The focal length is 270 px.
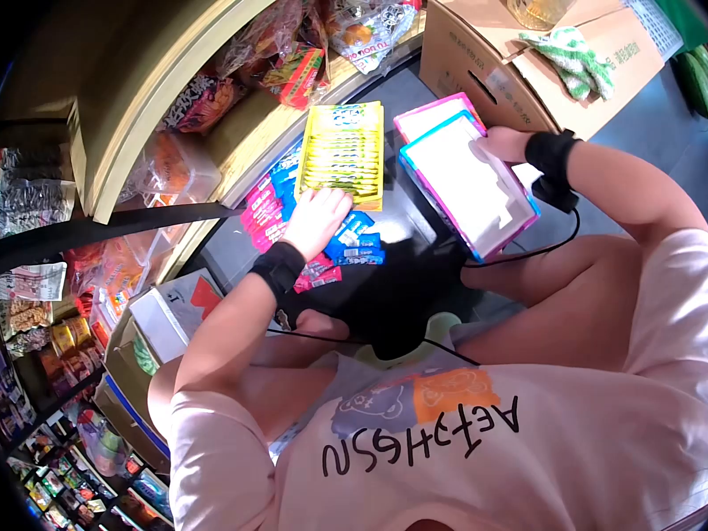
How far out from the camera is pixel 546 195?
0.303 meters

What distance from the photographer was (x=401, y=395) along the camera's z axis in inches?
9.05

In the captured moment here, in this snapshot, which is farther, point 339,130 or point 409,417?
point 339,130

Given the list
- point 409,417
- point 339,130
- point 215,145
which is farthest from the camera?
point 215,145

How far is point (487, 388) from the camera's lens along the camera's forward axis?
0.659 feet

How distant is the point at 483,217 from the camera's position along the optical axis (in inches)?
17.85

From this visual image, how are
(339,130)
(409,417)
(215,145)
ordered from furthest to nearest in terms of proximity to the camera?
(215,145)
(339,130)
(409,417)

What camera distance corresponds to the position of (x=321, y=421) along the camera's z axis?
0.237 m

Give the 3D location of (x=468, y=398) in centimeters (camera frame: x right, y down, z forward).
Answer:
(9.3, 11.0, 19.1)

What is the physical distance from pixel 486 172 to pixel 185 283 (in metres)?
0.797

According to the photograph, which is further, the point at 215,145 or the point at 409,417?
the point at 215,145

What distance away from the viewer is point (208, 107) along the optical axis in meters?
0.451

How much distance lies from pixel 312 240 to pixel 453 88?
44.2 cm

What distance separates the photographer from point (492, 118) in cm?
42.4

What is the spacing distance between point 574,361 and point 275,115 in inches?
27.21

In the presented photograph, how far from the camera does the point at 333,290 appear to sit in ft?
2.395

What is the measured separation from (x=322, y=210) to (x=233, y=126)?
15.85 inches

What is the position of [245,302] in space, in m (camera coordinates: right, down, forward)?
(-0.135, 0.045, 0.319)

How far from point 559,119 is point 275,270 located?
45.8 cm

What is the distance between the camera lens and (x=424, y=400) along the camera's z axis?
0.687ft

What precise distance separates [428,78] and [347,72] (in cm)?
20.2

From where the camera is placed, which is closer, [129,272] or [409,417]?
[409,417]

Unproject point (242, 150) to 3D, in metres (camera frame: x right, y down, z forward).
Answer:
(-0.266, -0.272, 0.569)
